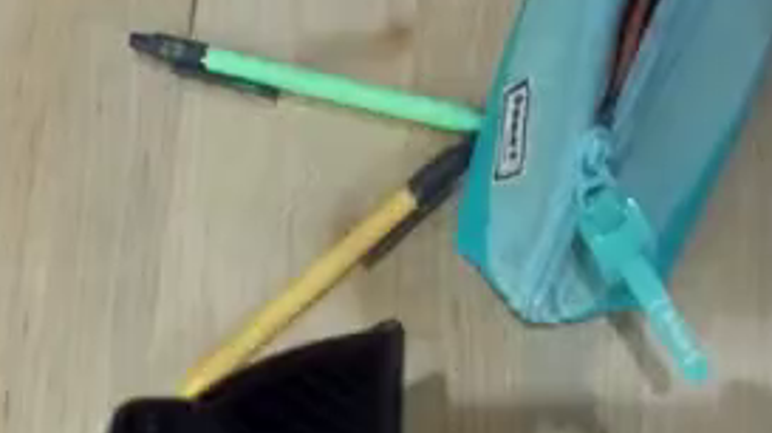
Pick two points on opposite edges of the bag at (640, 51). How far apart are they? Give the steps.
Real size ≈ 8.3 cm
Edges: (516, 21), (758, 80)
Size in the image = √((758 - 516)² + (80 - 21)²) = 249 px
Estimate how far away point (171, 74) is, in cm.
41.1
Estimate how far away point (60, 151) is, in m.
0.41
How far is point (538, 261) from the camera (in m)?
0.32
